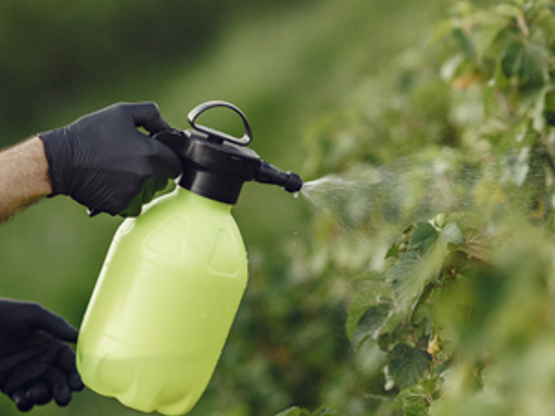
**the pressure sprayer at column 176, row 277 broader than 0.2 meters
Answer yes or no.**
No

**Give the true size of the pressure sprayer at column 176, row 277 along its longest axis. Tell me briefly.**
My estimate is 0.30 meters.

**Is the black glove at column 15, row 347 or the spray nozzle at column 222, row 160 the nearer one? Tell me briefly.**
The spray nozzle is nearer.

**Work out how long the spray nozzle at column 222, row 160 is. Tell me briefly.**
around 0.14 meters

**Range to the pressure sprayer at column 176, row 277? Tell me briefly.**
The depth is 1.01 meters.

